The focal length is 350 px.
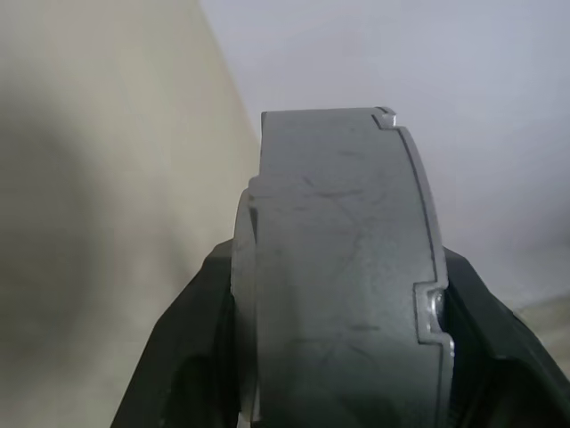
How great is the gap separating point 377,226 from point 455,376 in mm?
30

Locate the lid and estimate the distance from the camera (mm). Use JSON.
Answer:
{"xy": [346, 268], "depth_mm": 61}

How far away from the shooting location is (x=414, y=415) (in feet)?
0.186

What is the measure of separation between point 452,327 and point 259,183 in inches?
1.80

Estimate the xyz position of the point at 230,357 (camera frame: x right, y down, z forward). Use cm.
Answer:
(-1.0, 2.5, 6.2)

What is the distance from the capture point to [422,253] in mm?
62

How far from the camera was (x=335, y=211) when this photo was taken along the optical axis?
0.066 m

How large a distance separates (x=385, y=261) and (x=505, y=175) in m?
0.932

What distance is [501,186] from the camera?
2.792 feet

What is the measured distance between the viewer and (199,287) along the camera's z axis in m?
0.068

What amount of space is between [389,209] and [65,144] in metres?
0.130

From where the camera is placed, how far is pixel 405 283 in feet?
0.197

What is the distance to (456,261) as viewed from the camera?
0.240 ft

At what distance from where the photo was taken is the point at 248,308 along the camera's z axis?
2.49 inches

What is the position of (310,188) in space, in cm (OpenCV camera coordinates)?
(0.5, -0.5, 7.0)
